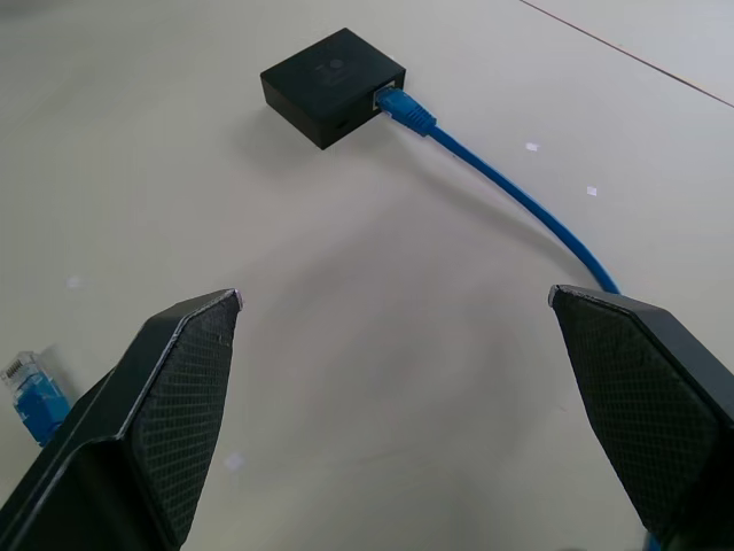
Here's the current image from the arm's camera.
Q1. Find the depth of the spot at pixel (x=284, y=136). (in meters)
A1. 0.217 m

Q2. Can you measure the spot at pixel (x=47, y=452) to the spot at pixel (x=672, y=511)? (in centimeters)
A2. 8.4 cm

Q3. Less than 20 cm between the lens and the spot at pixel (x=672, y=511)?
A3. yes

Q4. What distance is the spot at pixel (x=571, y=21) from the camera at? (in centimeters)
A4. 26.4 cm

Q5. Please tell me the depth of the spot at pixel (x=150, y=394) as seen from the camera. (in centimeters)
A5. 6.1 cm

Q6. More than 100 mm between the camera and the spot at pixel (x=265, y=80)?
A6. yes

